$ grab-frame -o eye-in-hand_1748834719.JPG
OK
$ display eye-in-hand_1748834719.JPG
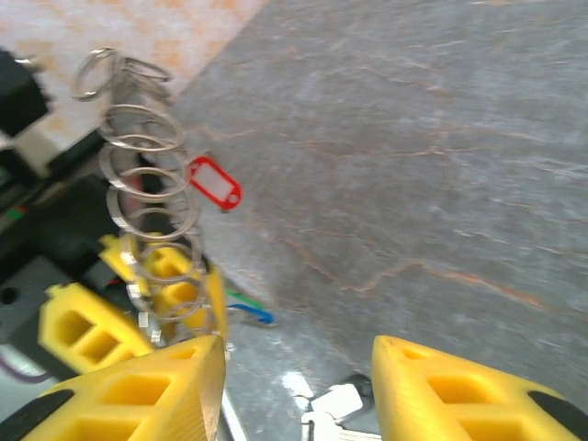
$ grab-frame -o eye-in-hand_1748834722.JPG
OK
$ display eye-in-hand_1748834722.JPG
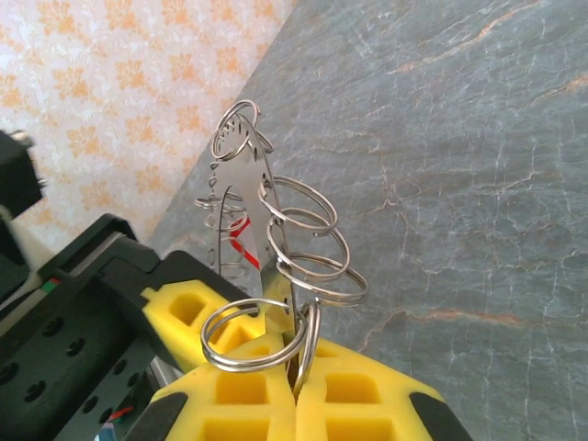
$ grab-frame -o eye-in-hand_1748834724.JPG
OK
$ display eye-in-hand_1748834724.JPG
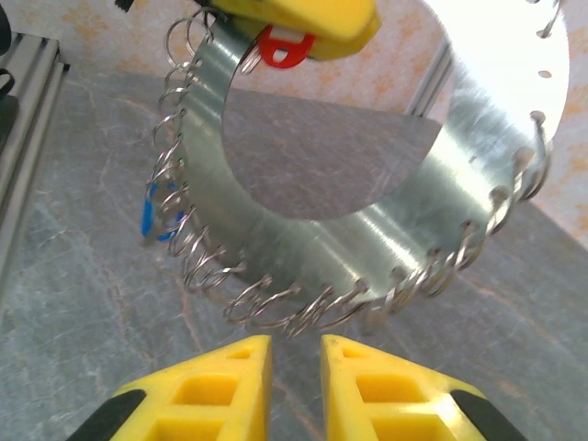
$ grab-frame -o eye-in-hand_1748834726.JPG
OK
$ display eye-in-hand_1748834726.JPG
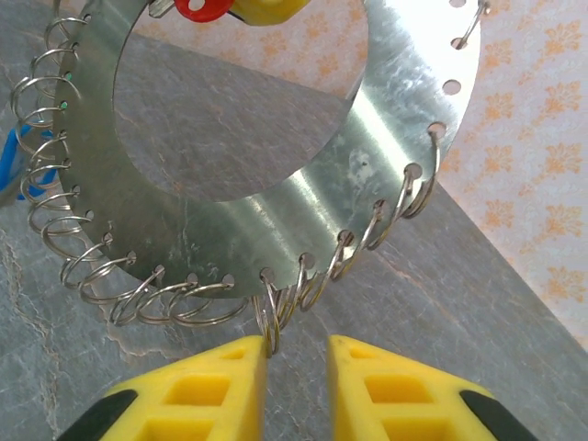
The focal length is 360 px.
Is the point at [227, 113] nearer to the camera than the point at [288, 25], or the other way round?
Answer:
The point at [227, 113].
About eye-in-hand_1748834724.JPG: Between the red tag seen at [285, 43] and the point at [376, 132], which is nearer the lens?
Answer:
The red tag seen at [285, 43].
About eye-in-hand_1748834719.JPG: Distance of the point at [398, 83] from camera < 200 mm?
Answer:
No.
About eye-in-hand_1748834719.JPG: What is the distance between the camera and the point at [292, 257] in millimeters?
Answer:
~300 mm.
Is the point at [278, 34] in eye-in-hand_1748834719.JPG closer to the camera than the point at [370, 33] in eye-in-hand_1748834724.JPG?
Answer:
No.
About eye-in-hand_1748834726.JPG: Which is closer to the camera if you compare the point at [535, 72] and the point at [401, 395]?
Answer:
The point at [401, 395].
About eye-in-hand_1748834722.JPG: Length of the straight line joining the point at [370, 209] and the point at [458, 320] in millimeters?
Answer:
~121 mm.
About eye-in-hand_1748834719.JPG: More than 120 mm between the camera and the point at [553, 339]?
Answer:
Yes.
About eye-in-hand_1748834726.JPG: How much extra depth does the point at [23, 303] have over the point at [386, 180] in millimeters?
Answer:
~116 mm.
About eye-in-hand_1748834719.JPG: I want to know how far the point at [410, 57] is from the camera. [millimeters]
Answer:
~342 mm.
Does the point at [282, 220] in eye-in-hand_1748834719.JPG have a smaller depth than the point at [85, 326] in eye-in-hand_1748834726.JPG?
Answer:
No.
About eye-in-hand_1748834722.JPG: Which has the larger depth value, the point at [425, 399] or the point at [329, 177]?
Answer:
The point at [329, 177].
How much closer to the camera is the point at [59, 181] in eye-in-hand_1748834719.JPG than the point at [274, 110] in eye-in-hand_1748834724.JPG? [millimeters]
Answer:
447 mm.
